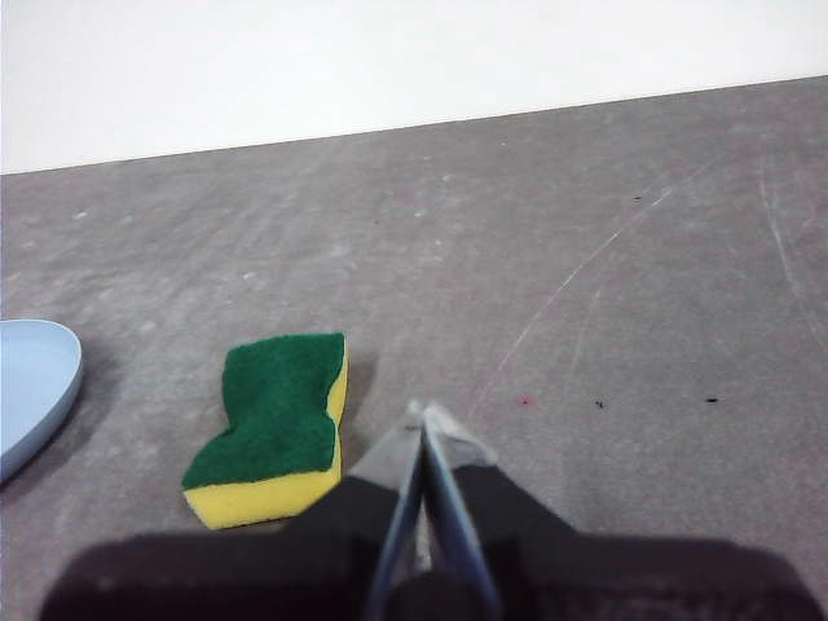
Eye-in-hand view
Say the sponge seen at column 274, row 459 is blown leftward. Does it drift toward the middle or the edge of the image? the edge
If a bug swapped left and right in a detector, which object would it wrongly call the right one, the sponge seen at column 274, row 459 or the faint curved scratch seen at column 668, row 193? the sponge
